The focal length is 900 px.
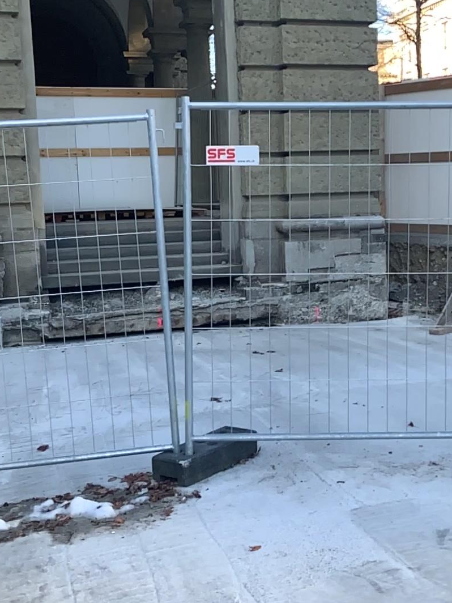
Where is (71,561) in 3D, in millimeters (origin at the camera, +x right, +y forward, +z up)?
(-653, 3938, -1101)

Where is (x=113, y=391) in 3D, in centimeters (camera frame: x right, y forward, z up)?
(-61, 503, -49)

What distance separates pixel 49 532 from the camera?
431cm

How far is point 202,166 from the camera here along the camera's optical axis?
4.79 m

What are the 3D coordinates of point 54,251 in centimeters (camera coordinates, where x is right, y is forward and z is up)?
(-90, 480, 26)

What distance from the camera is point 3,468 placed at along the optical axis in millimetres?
4983

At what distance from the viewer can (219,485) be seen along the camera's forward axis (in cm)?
475

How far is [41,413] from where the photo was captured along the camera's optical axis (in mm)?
5047

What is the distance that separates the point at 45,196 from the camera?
4.80 meters

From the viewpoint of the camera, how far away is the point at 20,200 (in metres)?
4.79

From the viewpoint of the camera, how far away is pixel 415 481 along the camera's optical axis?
15.1 ft

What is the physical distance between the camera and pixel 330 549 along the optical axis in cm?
382
